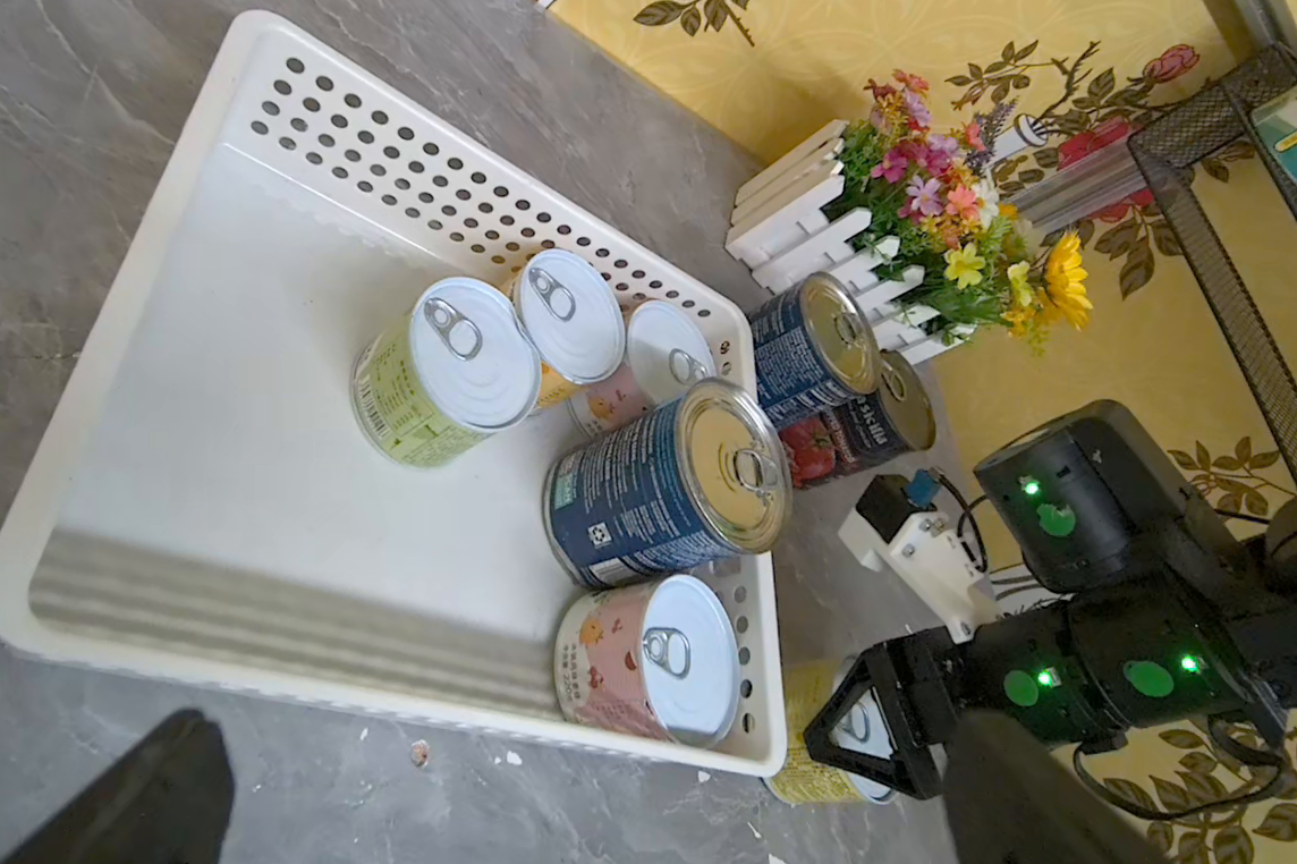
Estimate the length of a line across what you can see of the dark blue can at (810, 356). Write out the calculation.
Physical size ~ 7.8 cm
Opposite edges: (785, 290), (830, 406)
Size in pixels = sqrt((830 - 785)**2 + (406 - 290)**2) = 124 px
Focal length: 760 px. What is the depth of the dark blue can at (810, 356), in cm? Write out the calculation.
Depth = focal length * physical size / size in pixels = 760 * 7.8 / 124 = 47.8 cm
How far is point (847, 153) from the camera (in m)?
0.624
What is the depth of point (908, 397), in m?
0.558
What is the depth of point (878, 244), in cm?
63.6
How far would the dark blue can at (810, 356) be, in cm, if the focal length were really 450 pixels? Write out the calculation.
Depth = focal length * physical size / size in pixels = 450 * 7.8 / 124 = 28.3 cm
